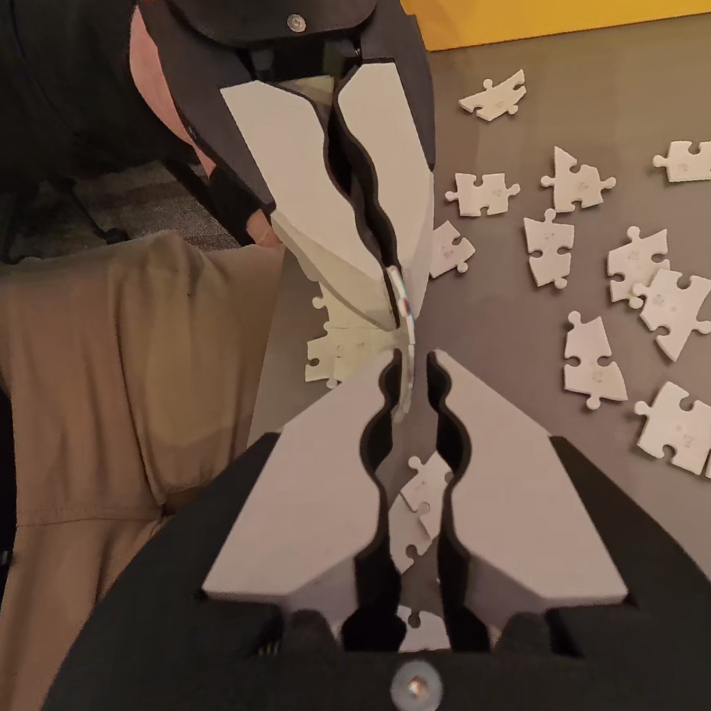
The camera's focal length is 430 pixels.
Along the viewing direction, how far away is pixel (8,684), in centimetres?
24.7
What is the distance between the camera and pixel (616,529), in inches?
2.6
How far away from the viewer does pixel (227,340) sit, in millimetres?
348
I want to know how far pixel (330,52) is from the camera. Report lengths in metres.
0.166
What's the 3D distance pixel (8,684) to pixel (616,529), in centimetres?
33.3
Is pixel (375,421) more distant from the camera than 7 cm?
Yes.
